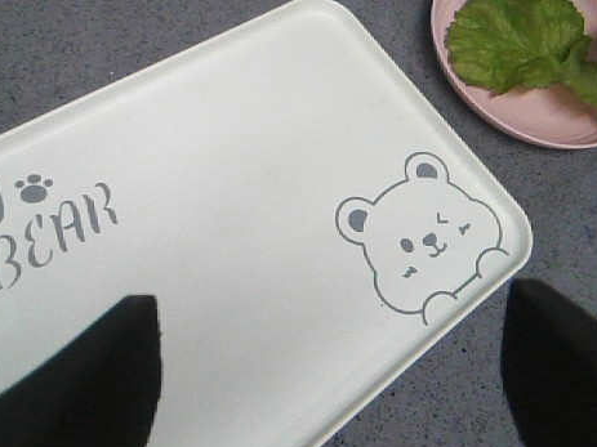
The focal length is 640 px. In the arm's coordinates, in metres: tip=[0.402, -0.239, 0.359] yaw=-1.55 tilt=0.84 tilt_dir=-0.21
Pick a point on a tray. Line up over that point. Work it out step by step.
Tray: at (267, 182)
Spot straight below the gripper: (197, 419)
Gap right in the picture ≈ 0.034 m
Gap up in the picture ≈ 0.153 m
Picture right, in the arm's axes = (cos(yaw), sin(yaw)) = (cos(-1.55), sin(-1.55)) = (0.021, -1.000)
Picture up, in the arm's axes = (-sin(yaw), cos(yaw)) = (1.000, 0.021)
Move = gap right · picture right + gap up · picture up = 0.034 · (0.021, -1.000) + 0.153 · (1.000, 0.021) = (0.154, -0.031) m
Goal = tip + move = (0.402, -0.239) + (0.154, -0.031) = (0.556, -0.270) m
Distance to move = √(0.154² + (-0.031)²) = 0.157 m
Already lined up (within 0.02 m)? 0.157 ≥ 0.02, so no
